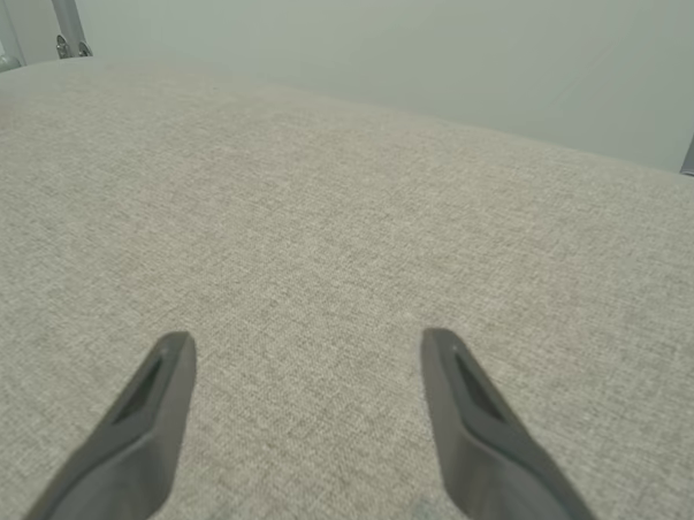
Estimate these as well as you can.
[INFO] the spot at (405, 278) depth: 20.0 cm
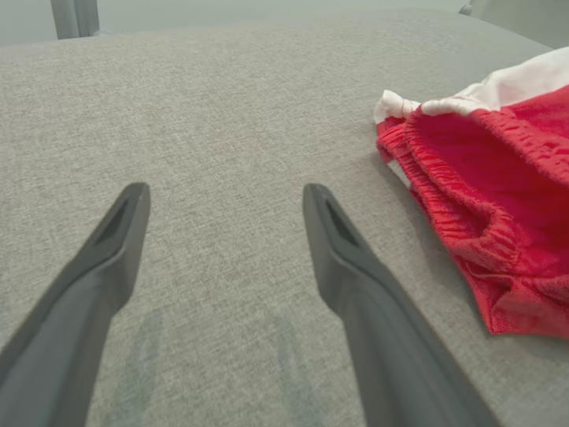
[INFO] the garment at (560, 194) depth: 17.3 cm
